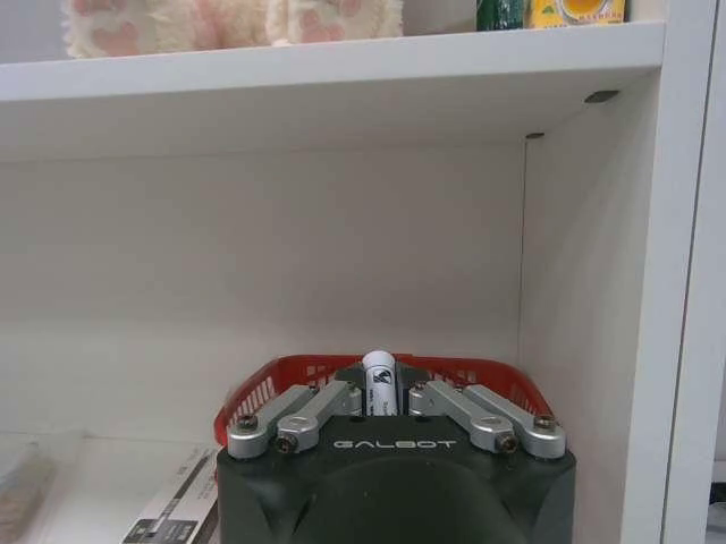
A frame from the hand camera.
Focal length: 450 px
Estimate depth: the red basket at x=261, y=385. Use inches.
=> The distance between the lens and the red basket at x=261, y=385 is 16.4 in.
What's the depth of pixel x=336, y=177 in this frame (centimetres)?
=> The estimated depth of pixel x=336, y=177 from the camera is 43.9 cm.
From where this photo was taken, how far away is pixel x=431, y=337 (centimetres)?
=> The estimated depth of pixel x=431, y=337 from the camera is 45.6 cm.
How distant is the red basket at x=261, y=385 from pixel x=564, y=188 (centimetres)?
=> The distance separating pixel x=564, y=188 and the red basket at x=261, y=385 is roughly 30.5 cm.
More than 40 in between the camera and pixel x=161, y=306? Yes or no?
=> no
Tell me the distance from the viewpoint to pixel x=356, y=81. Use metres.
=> From the viewpoint of this photo, pixel x=356, y=81 is 0.200 m away.
